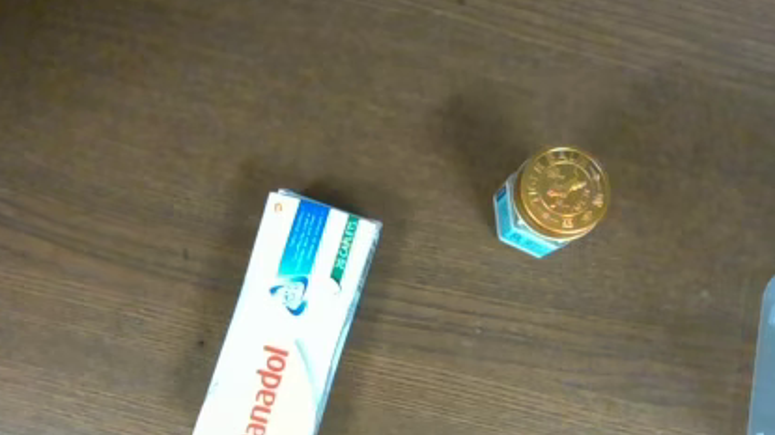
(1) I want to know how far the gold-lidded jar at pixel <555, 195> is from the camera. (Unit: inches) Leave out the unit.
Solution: 10.0
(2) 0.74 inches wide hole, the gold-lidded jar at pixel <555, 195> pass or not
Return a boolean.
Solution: False
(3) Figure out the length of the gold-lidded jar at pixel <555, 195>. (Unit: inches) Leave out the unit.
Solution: 2.2
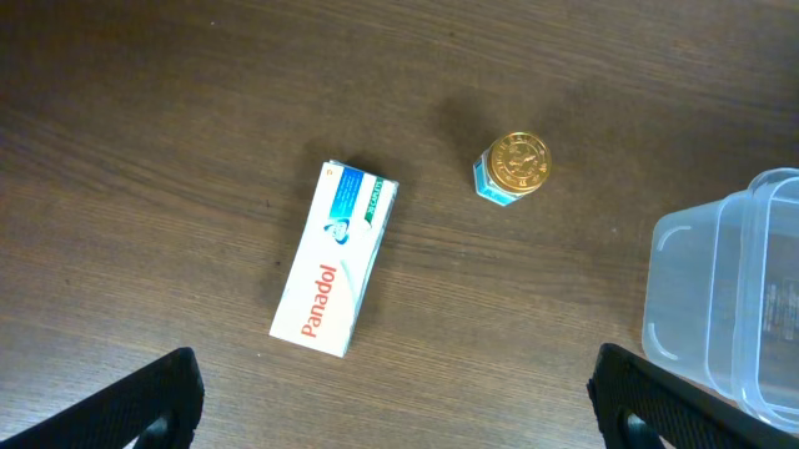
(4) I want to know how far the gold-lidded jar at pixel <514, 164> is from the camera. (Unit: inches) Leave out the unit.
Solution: 10.1
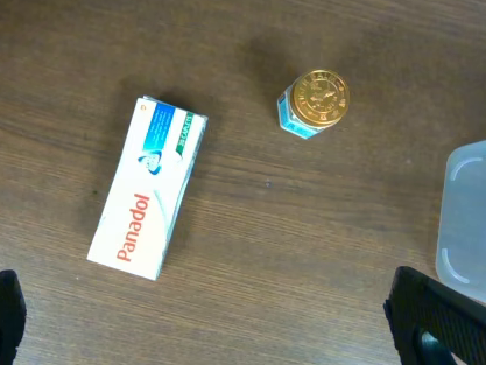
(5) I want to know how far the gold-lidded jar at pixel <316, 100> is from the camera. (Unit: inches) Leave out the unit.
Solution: 10.0
